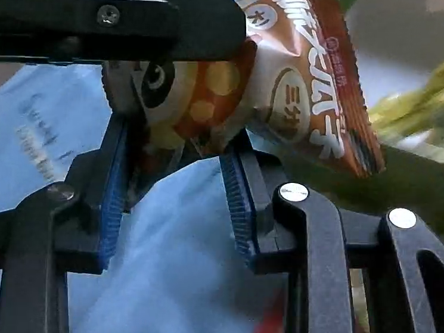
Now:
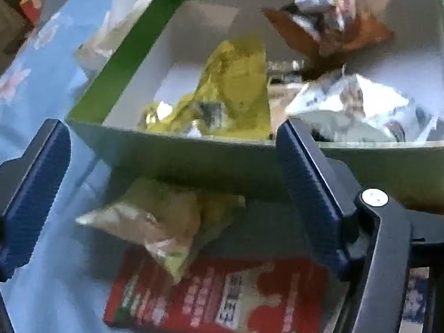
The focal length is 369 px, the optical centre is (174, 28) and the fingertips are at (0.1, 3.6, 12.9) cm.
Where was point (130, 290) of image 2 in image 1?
out of view
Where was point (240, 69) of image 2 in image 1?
out of view
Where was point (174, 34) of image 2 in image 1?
[359, 15]
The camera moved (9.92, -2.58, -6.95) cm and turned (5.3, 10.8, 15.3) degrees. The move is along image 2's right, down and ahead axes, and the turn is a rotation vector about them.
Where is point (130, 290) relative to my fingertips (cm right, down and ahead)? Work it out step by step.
Match in image 1: out of view, so can't triangulate
Depth ≈ 19.3 cm
Right of the camera ≈ -2.8 cm
Down from the camera ≈ 16.9 cm
From the fingertips = (right, down, depth) − fingertips = (-2.8, 16.9, 19.3) − (0.1, 3.6, 12.9) = (-2.9, 13.3, 6.4) cm
Between the fingers? no
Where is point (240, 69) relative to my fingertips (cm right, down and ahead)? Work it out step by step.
Match in image 1: out of view, so can't triangulate
Depth ≈ 24.3 cm
Right of the camera = (x − centre x) × depth / focal length = (240 − 174) × 24.3 / 369 = 4.3 cm
Down from the camera = (y − centre y) × depth / focal length = (69 − 28) × 24.3 / 369 = 2.7 cm
From the fingertips = (right, down, depth) − fingertips = (4.3, 2.7, 24.3) − (0.1, 3.6, 12.9) = (4.2, -0.9, 11.4) cm
Between the fingers? no
